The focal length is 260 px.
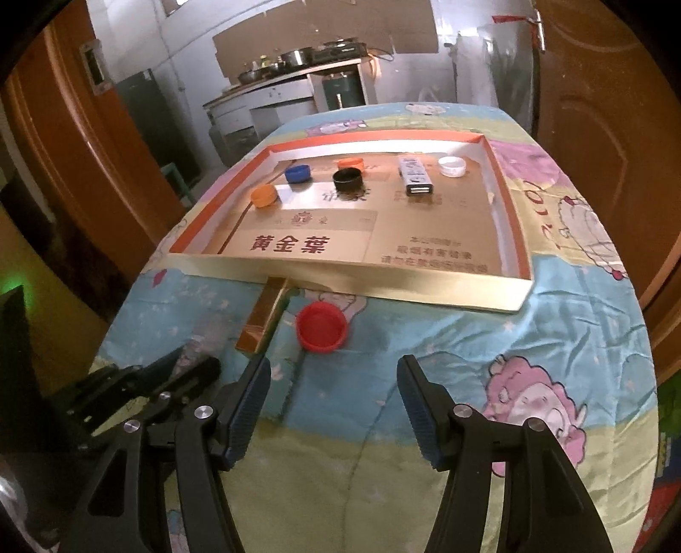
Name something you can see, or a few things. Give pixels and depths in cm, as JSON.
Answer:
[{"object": "red cap", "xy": [321, 326], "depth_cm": 15.7}, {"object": "gold box", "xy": [264, 317], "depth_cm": 16.5}]

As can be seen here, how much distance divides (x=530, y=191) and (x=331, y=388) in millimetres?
270

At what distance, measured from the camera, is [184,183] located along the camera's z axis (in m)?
1.376

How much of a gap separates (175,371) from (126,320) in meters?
0.149

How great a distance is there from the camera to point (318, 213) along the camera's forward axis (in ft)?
0.788

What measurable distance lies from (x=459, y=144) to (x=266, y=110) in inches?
75.67

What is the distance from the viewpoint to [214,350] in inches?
7.01

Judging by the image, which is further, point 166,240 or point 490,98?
point 490,98

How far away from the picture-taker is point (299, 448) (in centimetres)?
12.3

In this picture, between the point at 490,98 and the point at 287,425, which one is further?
the point at 490,98

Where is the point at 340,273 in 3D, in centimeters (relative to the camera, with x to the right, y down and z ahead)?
(0.3, -1.1, 16.1)

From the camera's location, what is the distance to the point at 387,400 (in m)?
0.130

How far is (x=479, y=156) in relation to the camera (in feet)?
0.797

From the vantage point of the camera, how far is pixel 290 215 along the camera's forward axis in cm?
24.8

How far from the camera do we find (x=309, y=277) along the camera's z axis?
175mm

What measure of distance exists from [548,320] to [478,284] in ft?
0.208

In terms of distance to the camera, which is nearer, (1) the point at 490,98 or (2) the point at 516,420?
(2) the point at 516,420

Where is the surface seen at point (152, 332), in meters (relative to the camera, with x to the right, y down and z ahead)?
(-0.175, 0.039, 0.205)
